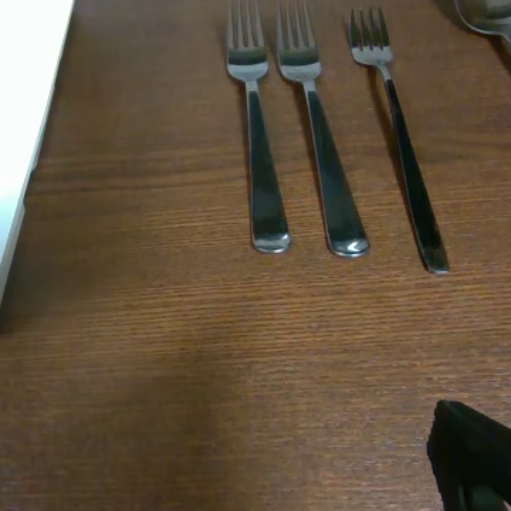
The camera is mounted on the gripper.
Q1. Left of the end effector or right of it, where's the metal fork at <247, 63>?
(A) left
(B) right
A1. B

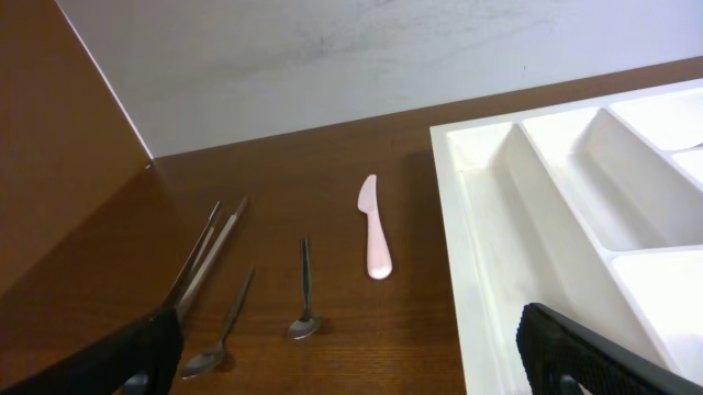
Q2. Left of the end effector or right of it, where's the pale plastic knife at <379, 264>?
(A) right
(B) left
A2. A

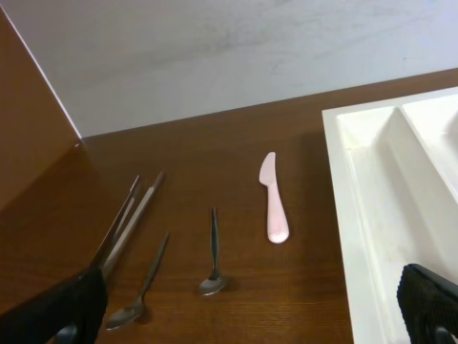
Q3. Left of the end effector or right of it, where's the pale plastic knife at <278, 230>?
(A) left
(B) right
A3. B

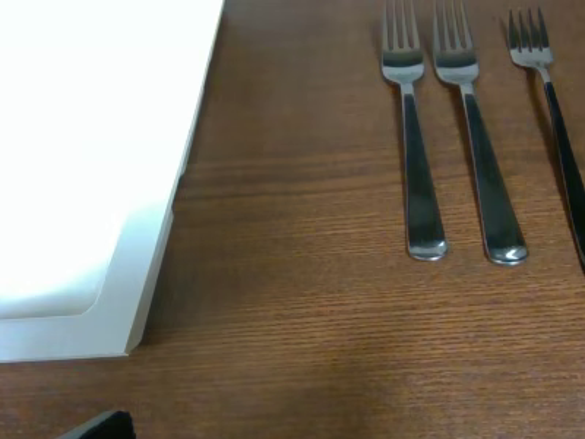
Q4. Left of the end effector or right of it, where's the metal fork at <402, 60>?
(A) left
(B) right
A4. B

